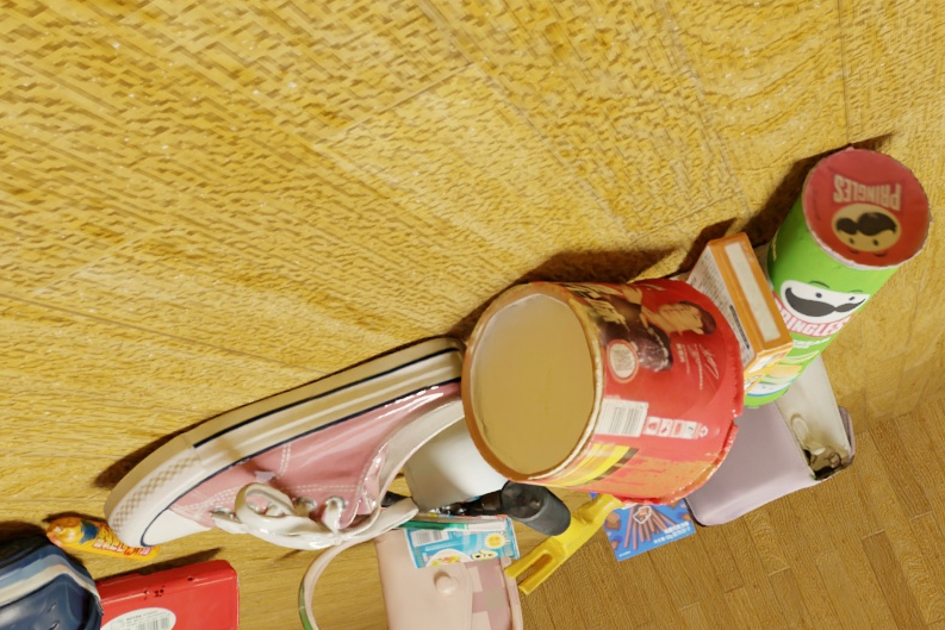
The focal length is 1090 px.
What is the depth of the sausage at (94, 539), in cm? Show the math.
Edge pixels: (45, 528), (158, 548)
Physical size across the line of sight: about 7.9 cm
Size in the image = sqrt((158 - 45)^2 + (548 - 528)^2) = 115 px
Depth = focal length * physical size / size in the image = 1090 * 7.9 / 115 = 74.9 cm
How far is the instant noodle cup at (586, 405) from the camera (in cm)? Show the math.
Edge pixels: (461, 391), (745, 391)
Physical size across the line of sight: about 16.1 cm
Size in the image = 745 - 461 = 284 px
Depth = focal length * physical size / size in the image = 1090 * 16.1 / 284 = 61.8 cm
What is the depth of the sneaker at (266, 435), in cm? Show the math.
Edge pixels: (111, 528), (458, 400)
Physical size across the line of sight: about 21.9 cm
Size in the image = sqrt((458 - 111)^2 + (528 - 400)^2) = 370 px
Depth = focal length * physical size / size in the image = 1090 * 21.9 / 370 = 64.5 cm
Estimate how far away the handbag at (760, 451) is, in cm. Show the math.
Edge pixels: (692, 516), (841, 407)
Physical size across the line of sight: about 18.0 cm
Size in the image = sqrt((841 - 692)^2 + (516 - 407)^2) = 185 px
Depth = focal length * physical size / size in the image = 1090 * 18.0 / 185 = 106.1 cm
